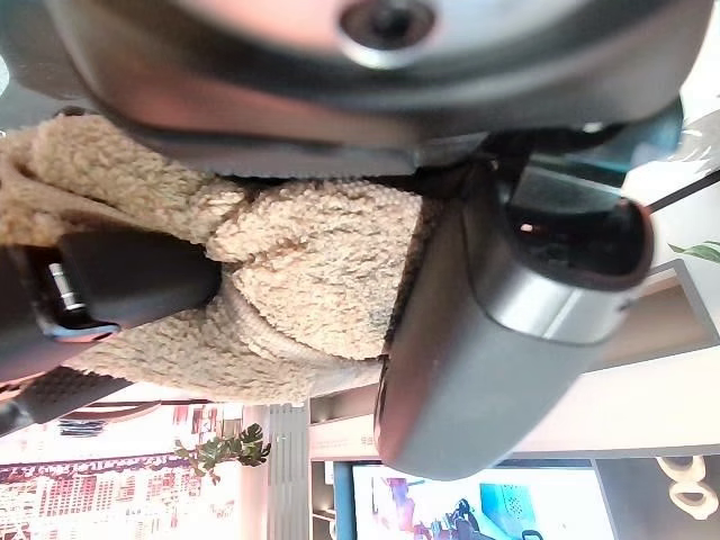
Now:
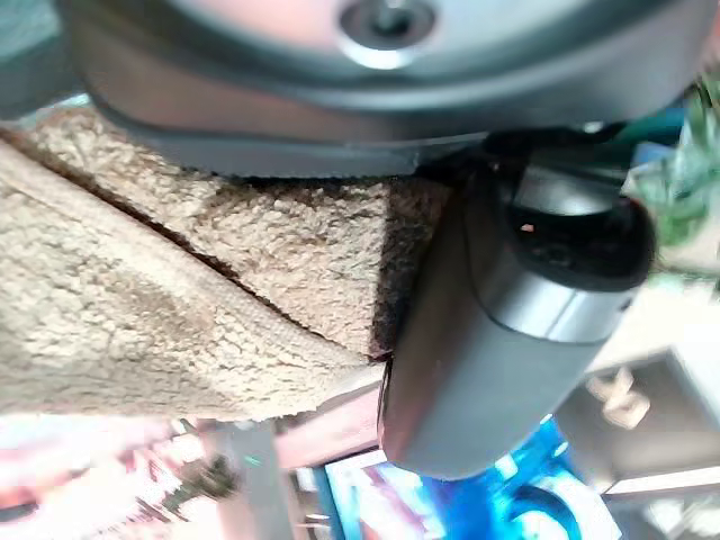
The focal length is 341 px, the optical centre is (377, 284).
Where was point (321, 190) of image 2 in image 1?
moved
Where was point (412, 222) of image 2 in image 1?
moved
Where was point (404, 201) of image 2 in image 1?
moved
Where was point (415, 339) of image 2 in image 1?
on the gripper
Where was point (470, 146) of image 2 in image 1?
on the gripper
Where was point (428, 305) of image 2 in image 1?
on the gripper
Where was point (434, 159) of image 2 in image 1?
on the gripper
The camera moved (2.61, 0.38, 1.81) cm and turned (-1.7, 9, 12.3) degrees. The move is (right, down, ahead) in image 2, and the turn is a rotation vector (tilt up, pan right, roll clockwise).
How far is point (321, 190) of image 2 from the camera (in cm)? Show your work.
Same point in image 1: it moved, so can't triangulate
Depth ≈ 7.2 cm
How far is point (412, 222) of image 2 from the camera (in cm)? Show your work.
Same point in image 1: it moved, so can't triangulate
Depth ≈ 7.6 cm
